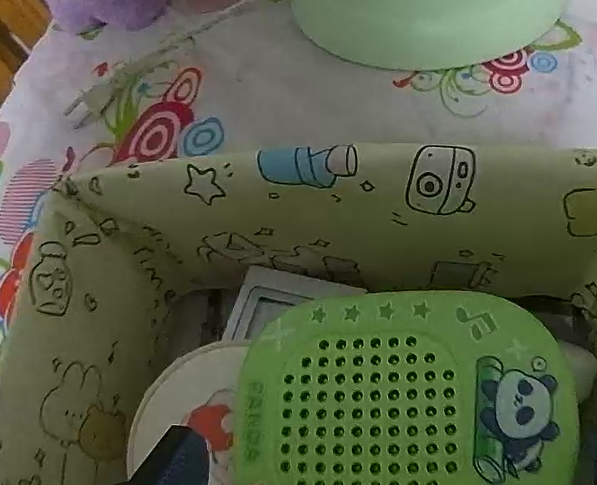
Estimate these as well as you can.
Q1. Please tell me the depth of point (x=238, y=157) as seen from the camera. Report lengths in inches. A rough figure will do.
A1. 5 in

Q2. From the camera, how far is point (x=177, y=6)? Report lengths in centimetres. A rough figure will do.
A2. 35 cm

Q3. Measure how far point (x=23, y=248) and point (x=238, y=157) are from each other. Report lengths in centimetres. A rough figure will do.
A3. 23 cm

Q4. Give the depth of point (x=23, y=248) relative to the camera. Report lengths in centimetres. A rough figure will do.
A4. 30 cm

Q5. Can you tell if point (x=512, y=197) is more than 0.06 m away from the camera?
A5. Yes

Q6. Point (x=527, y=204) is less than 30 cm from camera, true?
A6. Yes

